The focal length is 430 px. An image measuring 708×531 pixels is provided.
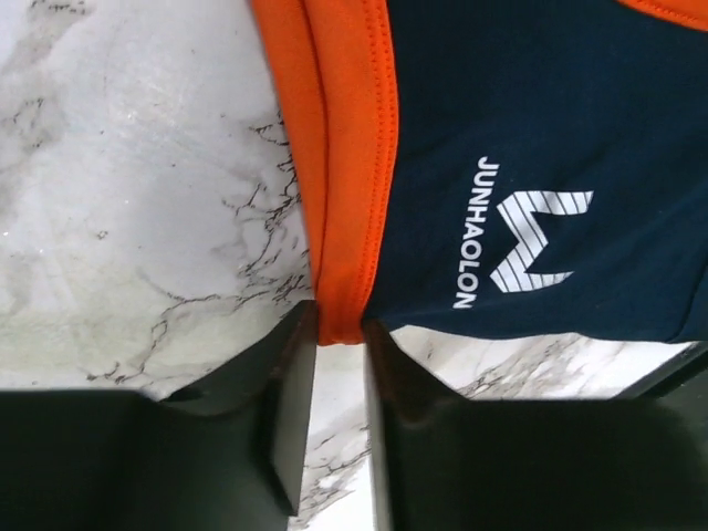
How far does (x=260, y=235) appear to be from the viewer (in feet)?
0.463

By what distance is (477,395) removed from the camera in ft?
0.682

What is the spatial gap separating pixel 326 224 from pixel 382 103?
0.039 meters

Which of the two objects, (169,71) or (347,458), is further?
(347,458)

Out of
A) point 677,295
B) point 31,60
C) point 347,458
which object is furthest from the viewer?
point 347,458

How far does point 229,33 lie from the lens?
10.7 centimetres

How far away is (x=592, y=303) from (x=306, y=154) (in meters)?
0.128

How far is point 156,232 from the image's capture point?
135 mm

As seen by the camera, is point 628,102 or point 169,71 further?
point 628,102

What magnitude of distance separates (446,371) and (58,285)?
6.04 inches

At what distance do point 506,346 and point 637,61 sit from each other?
0.116 metres

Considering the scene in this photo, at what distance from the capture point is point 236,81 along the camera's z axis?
4.47 inches

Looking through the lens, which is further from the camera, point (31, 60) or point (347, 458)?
point (347, 458)

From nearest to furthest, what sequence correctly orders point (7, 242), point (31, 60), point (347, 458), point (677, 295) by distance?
point (31, 60) → point (7, 242) → point (677, 295) → point (347, 458)

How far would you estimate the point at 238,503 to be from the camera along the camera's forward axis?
6.8 centimetres

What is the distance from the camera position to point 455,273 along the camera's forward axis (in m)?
0.153

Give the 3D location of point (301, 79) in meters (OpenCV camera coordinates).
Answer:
(-0.014, -0.050, 0.112)

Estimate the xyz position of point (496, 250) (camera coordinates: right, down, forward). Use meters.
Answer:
(0.049, -0.007, 0.151)

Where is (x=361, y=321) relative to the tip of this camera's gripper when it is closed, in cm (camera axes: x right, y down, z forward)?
(0.8, -0.1, 0.0)

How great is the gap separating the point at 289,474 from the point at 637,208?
0.142m

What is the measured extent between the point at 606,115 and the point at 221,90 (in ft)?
0.381

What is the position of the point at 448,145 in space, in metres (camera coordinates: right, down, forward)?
(0.028, -0.039, 0.134)

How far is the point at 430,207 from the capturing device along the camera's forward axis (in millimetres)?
144

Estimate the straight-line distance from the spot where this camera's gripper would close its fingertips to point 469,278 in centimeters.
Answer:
4.9

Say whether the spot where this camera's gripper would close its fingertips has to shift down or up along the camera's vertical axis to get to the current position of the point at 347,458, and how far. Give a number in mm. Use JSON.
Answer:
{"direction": "down", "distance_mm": 79}

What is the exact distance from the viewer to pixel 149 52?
0.107 meters

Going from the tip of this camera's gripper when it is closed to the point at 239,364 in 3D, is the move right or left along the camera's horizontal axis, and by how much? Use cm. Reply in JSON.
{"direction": "left", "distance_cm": 1.9}
